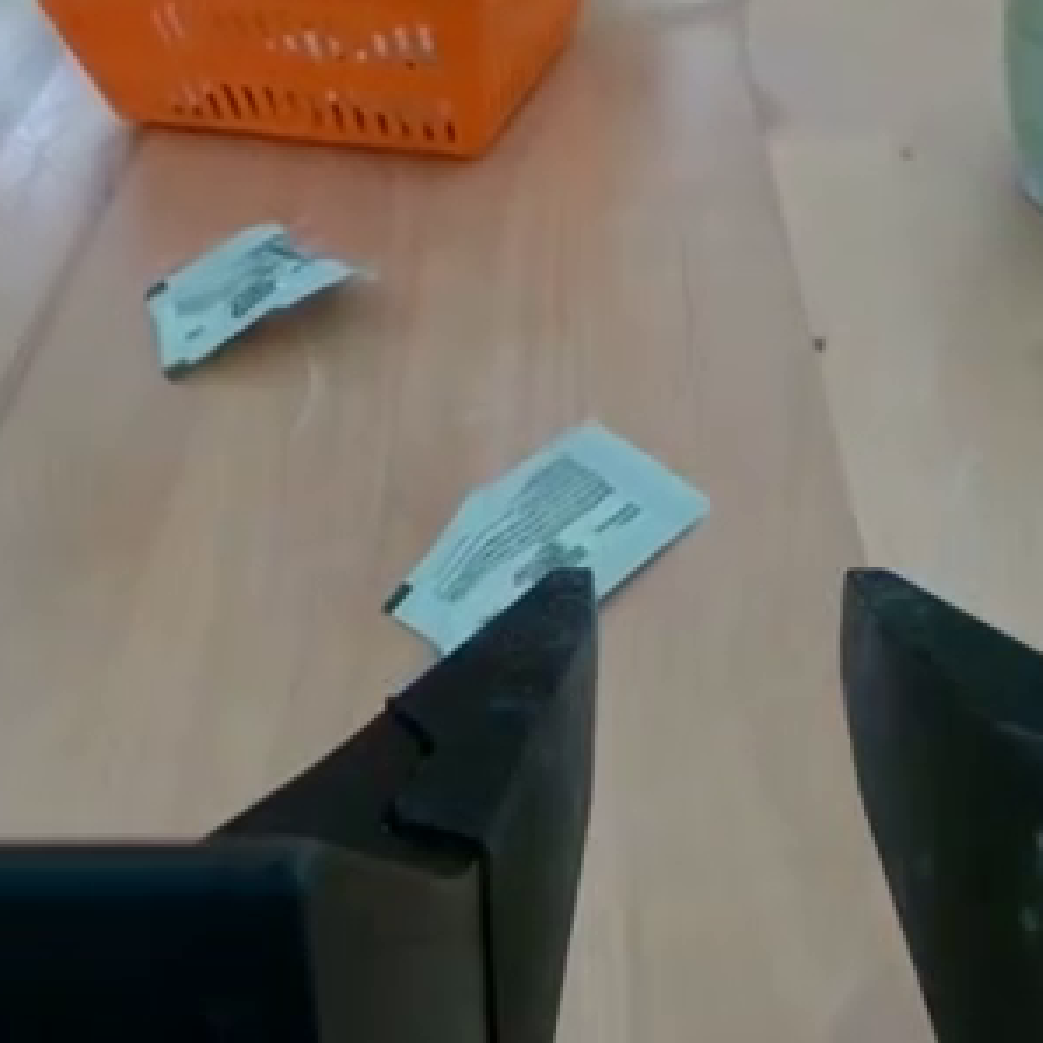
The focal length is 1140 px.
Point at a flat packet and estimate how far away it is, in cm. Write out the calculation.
Pixel: (544, 526)
Endpoints: (426, 638), (648, 456)
Apparent span = sqrt((648 - 426)^2 + (638 - 456)^2) = 287 px
True span ≈ 5.8 cm
Depth = focal length * true span / apparent span = 1140 * 5.8 / 287 = 23.0 cm
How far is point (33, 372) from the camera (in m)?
0.270
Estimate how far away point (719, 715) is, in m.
0.190
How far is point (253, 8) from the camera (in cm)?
30.3
